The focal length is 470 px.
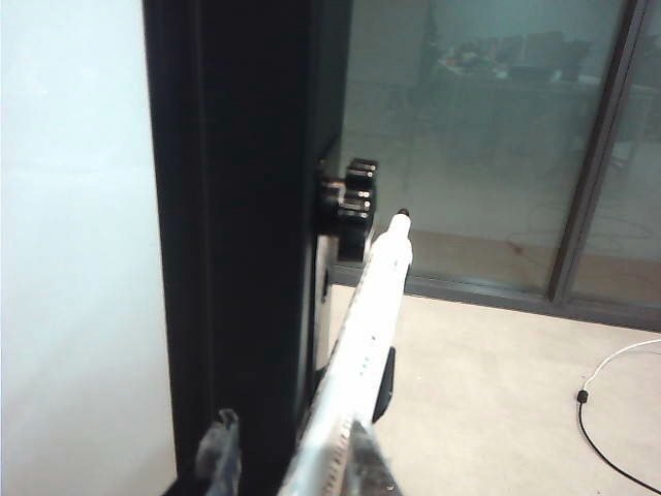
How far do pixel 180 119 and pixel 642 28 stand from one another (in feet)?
5.769

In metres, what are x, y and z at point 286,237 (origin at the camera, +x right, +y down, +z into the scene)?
(-0.010, -0.002, 0.092)

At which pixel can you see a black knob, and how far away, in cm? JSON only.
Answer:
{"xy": [350, 202], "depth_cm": 9.6}

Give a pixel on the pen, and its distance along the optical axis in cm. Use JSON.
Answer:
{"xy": [360, 361], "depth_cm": 12.3}

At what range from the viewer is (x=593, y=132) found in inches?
61.76

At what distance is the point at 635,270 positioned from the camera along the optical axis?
5.794 ft

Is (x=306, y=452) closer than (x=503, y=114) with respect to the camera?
Yes

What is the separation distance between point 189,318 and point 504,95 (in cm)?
164.6

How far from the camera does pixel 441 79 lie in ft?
5.100

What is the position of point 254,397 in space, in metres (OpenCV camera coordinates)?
(-0.019, 0.035, 0.108)

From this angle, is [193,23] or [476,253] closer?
[193,23]

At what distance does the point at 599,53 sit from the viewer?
147.0cm

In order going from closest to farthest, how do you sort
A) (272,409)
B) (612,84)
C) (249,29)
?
(249,29) < (272,409) < (612,84)

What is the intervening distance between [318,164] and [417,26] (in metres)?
1.584

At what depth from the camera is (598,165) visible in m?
1.597

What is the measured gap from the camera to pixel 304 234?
92 mm

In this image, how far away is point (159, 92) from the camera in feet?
0.291

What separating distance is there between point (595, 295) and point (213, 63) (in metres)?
2.044

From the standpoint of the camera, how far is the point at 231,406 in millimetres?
110
